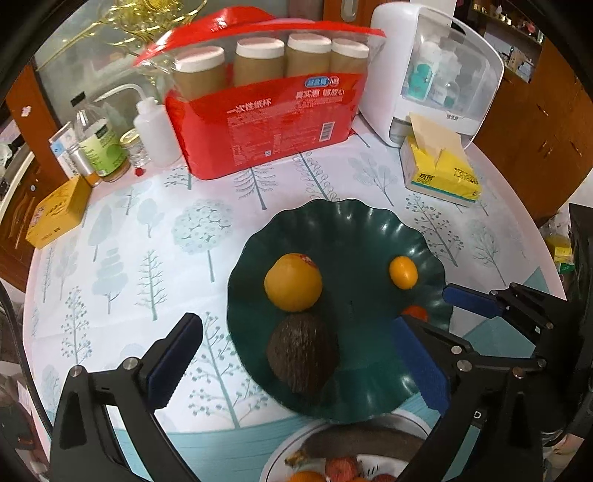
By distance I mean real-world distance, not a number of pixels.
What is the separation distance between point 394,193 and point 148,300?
0.369 metres

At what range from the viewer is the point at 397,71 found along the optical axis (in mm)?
239

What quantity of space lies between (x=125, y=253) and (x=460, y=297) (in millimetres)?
393

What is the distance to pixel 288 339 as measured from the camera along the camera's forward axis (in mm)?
162

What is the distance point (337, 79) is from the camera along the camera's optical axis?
0.233m

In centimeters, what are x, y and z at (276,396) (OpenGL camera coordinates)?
(-1.6, -12.5, -16.8)

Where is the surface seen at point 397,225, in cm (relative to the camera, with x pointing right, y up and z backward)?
(12.5, 3.2, -25.8)

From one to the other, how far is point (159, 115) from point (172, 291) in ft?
0.887

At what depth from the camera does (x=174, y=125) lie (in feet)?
0.713

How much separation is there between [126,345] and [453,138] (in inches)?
22.42

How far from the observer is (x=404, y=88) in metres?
0.258

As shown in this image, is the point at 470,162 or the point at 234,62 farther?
the point at 470,162

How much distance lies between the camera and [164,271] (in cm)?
24.6

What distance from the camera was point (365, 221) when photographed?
0.267 metres

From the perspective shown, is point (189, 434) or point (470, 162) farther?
point (470, 162)

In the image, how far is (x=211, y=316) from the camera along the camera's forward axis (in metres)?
0.225

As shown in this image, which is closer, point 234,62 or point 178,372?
point 178,372

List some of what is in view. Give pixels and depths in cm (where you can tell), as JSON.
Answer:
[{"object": "yellow tissue pack", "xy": [441, 174], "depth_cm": 27.7}, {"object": "small orange kumquat", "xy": [403, 273], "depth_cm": 22.2}, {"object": "yellow box", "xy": [56, 211]}, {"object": "white bowl", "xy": [297, 445], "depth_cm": 16.3}, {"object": "dark avocado", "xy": [302, 358], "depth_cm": 15.7}, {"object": "dark green wavy plate", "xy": [371, 230], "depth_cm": 26.5}]
